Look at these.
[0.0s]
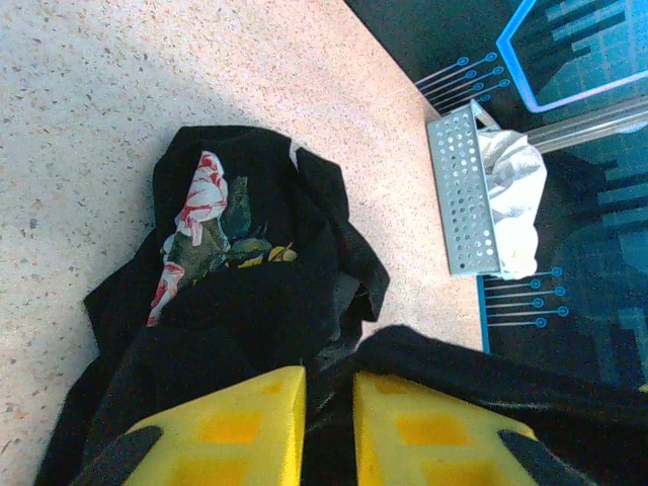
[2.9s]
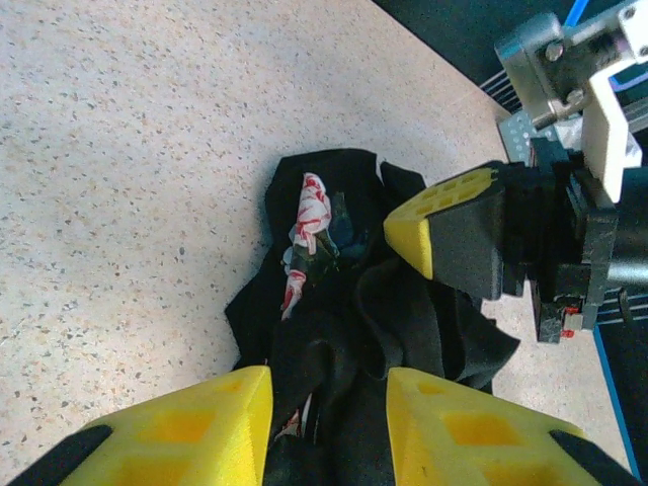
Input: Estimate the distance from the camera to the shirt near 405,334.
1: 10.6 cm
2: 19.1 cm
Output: 2
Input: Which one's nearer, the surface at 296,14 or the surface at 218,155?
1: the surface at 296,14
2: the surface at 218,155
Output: 2
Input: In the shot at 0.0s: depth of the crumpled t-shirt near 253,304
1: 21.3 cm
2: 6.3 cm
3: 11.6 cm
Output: 1
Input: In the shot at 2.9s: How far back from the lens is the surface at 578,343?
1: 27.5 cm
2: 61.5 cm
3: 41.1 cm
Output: 2
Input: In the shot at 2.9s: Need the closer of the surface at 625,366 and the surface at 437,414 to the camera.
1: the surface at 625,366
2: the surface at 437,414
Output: 2
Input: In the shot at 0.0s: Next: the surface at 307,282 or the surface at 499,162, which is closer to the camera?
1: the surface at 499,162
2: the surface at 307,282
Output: 2
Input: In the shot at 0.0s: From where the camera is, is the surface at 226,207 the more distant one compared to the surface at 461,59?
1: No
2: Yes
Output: 1
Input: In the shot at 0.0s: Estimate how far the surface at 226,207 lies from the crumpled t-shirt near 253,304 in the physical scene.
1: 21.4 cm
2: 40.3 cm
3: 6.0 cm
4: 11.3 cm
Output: 3
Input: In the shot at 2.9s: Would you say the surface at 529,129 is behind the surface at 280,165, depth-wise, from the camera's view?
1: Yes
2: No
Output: 1
